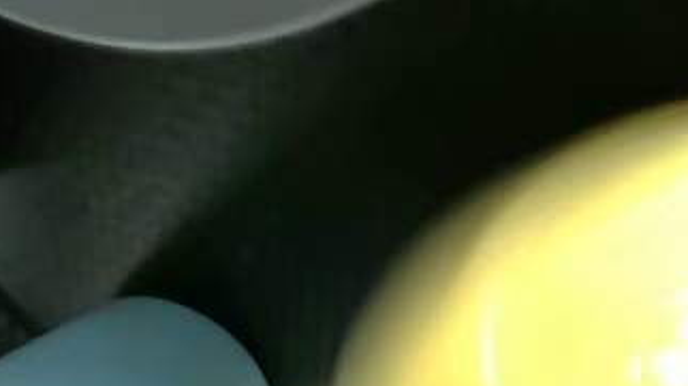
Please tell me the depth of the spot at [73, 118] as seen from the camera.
16.5 centimetres.
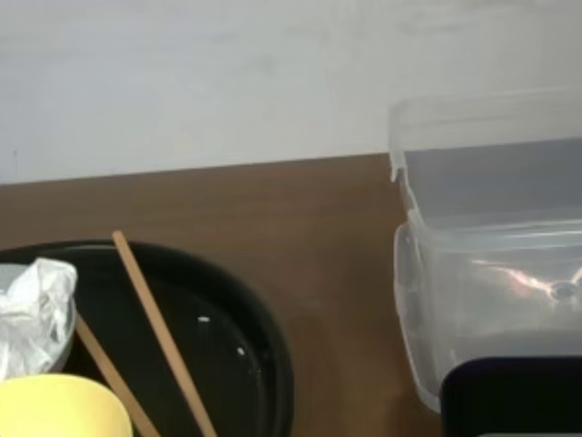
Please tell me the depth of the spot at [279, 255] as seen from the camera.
47.3 centimetres.
